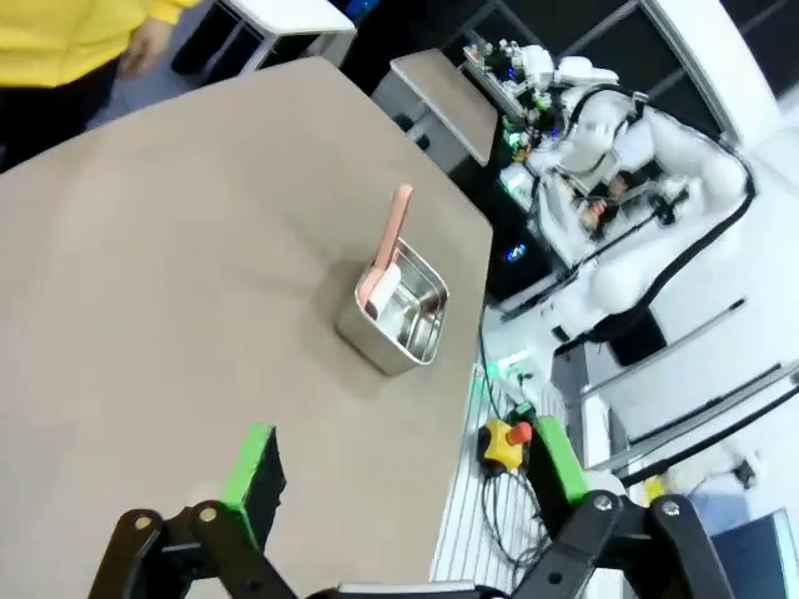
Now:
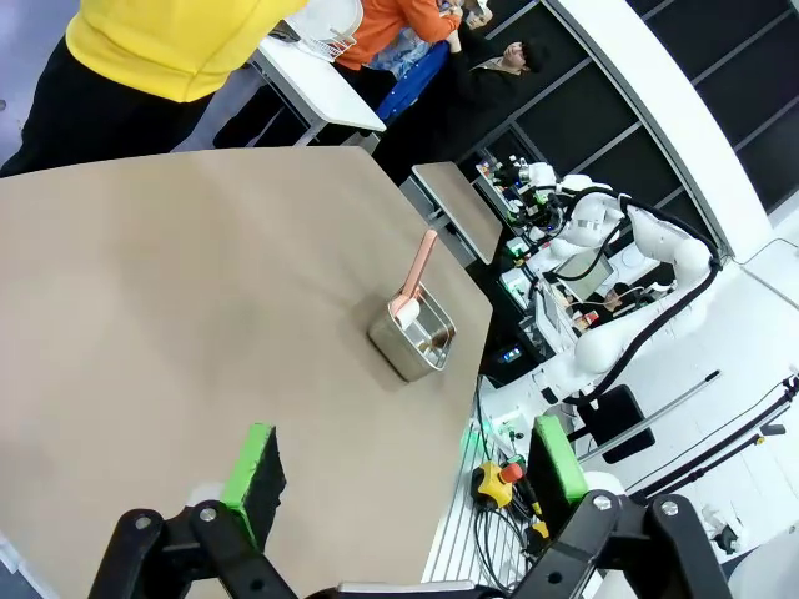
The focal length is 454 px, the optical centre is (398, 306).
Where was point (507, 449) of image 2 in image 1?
[516, 394]
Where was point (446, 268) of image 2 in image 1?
[433, 196]
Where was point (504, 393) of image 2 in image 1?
[511, 330]
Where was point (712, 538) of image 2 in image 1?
[729, 471]
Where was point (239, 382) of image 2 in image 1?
[164, 469]
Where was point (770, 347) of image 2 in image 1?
[784, 243]
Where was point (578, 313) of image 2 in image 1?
[583, 205]
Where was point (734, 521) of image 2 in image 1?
[752, 456]
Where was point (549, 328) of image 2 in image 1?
[555, 230]
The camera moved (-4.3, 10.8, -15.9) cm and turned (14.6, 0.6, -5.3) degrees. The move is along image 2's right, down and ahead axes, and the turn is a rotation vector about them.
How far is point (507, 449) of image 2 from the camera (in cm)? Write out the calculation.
Same point in image 1: (516, 394)
Lens distortion: too large to triangulate
Estimated depth ≈ 110.9 cm
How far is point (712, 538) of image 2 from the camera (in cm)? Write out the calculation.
Same point in image 1: (729, 471)
Lens distortion: too large to triangulate
Estimated depth ≈ 109.6 cm
